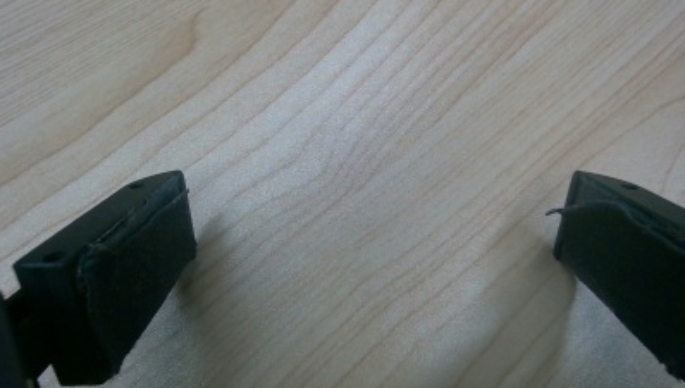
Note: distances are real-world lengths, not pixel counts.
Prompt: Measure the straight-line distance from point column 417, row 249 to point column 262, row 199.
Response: 4.3 cm

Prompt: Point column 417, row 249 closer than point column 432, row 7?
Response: yes

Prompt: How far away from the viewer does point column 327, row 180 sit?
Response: 10.4 cm

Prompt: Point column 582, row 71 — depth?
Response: 11.9 cm

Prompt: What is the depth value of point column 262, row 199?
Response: 10.2 cm

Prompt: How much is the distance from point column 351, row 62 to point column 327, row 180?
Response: 4.3 cm

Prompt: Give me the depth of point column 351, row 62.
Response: 12.0 cm

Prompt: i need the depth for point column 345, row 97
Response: 11.5 cm

